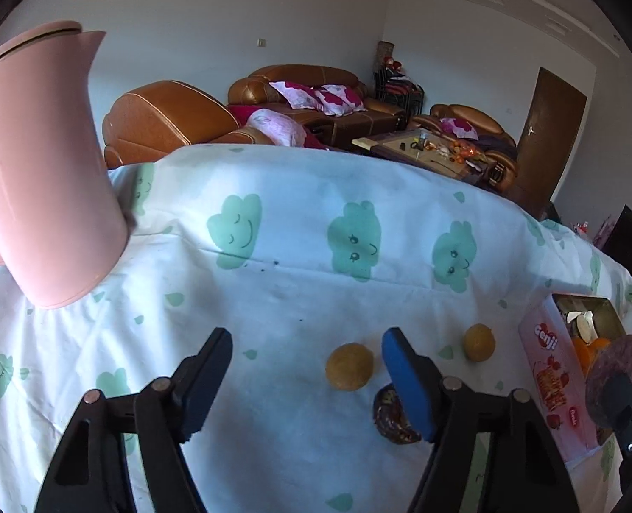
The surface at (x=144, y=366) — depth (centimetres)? 11.7 cm
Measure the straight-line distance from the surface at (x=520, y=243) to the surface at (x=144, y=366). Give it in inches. 12.9 in
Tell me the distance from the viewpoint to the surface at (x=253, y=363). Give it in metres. 0.140 m
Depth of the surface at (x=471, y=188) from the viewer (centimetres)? 21.5 cm
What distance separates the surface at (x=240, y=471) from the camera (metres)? 0.091 m
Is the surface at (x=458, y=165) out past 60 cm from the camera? yes
